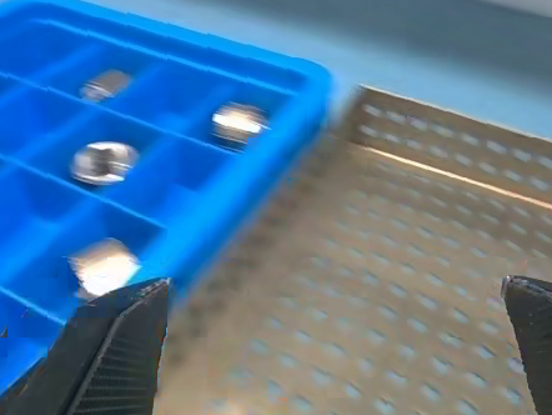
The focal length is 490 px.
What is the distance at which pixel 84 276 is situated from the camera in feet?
0.722

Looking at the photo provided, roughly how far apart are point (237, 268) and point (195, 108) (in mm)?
125

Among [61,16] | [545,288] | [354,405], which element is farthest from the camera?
[61,16]

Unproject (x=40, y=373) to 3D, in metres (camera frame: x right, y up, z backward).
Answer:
(-0.032, -0.022, -0.066)

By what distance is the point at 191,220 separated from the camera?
0.220 metres

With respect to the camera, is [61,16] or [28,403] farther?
[61,16]

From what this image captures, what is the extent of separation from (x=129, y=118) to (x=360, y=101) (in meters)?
0.142

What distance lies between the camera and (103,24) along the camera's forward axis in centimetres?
34.3

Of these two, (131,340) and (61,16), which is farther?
(61,16)

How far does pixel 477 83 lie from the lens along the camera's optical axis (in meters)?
0.424

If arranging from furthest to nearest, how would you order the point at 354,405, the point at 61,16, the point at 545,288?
the point at 61,16
the point at 354,405
the point at 545,288

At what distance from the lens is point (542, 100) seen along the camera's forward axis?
16.16 inches

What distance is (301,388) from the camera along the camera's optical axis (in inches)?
8.30

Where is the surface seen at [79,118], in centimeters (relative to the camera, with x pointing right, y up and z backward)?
(-11.8, 5.3, -29.9)

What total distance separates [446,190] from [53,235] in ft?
0.743

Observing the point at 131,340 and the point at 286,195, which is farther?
the point at 286,195

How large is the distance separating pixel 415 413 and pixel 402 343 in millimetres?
35

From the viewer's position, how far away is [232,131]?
30.1cm

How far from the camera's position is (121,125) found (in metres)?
0.298

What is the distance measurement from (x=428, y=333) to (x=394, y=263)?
0.046 m

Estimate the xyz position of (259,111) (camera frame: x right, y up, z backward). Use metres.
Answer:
(-0.010, 0.059, -0.310)

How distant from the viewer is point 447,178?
31.5 cm

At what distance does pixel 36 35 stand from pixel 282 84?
18.1 cm
